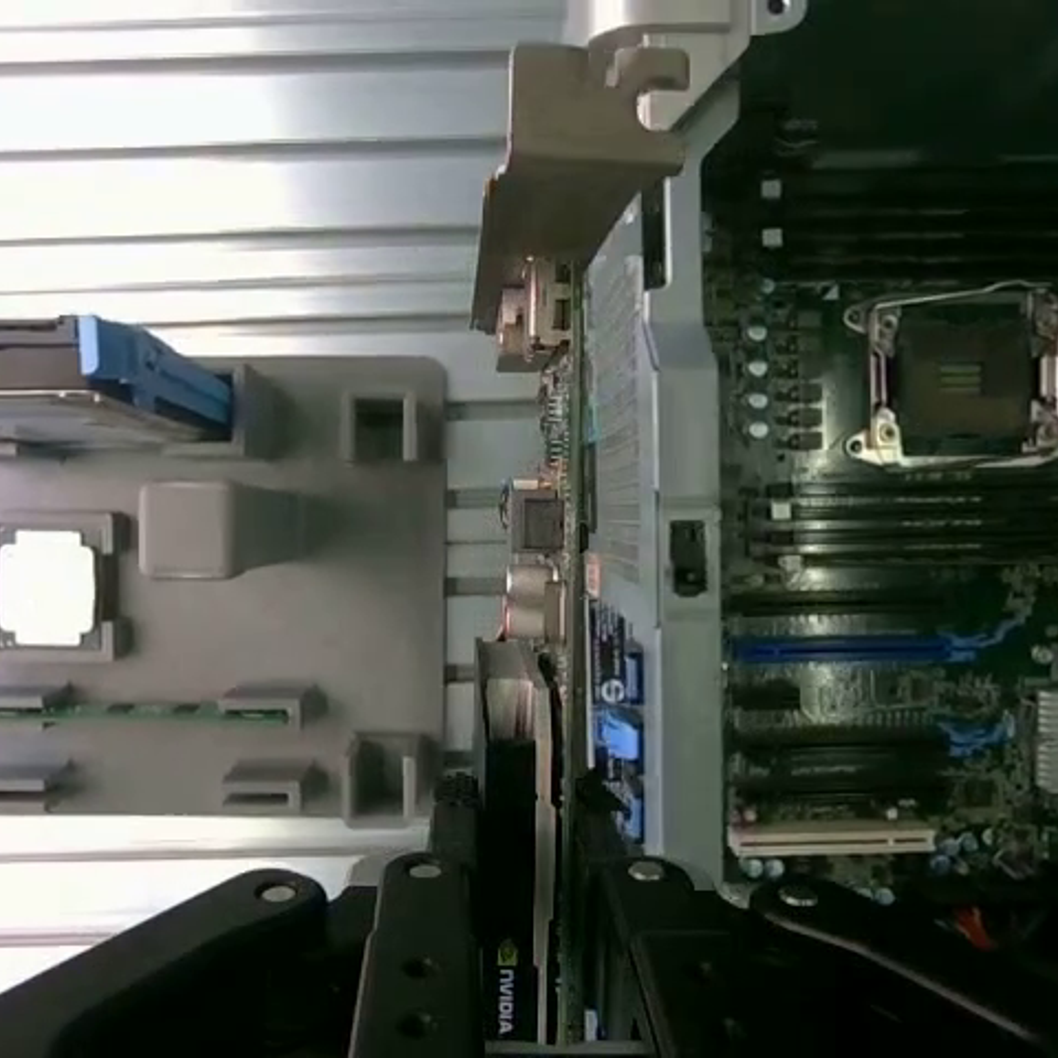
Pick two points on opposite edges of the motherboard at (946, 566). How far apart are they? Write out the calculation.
True span ≈ 31.2 cm
Endpoints: (946, 170), (946, 891)
Span in the image = 891 - 170 = 721 px
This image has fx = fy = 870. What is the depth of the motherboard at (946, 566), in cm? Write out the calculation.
Depth = focal length × true span / span in the image = 870 × 31.2 / 721 = 37.6 cm
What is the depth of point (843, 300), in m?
0.374
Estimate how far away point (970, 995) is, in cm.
8.1
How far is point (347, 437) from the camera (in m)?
0.354
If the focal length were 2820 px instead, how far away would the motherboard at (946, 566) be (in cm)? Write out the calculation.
Depth = focal length × true span / span in the image = 2820 × 31.2 / 721 = 122.0 cm
